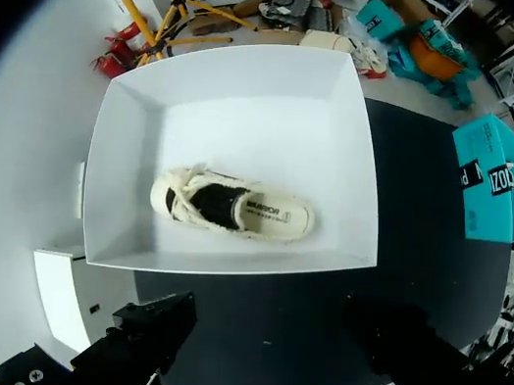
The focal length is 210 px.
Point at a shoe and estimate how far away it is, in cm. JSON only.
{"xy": [202, 198], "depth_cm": 27.8}
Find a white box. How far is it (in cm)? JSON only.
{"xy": [273, 115], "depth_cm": 34.1}
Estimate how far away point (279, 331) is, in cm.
34.5
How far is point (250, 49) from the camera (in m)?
0.208
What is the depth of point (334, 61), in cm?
22.2
